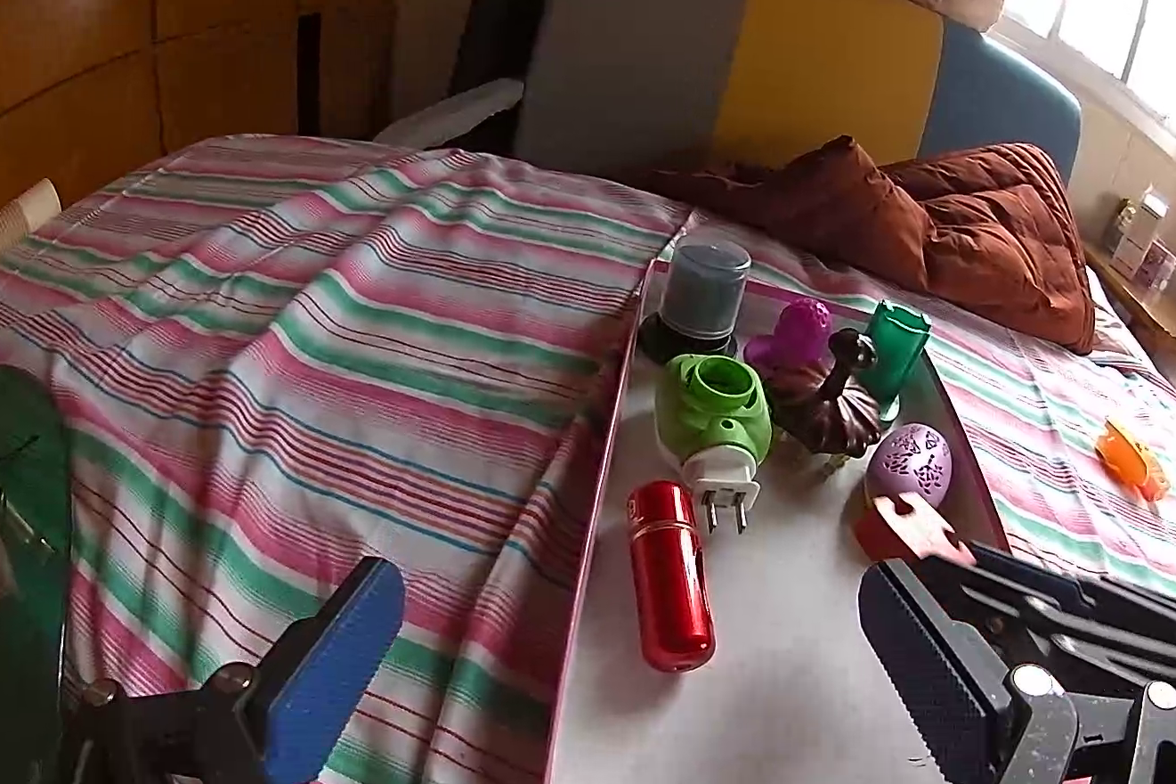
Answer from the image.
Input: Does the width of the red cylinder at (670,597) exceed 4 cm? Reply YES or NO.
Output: NO.
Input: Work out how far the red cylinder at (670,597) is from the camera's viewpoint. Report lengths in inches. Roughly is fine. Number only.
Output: 7
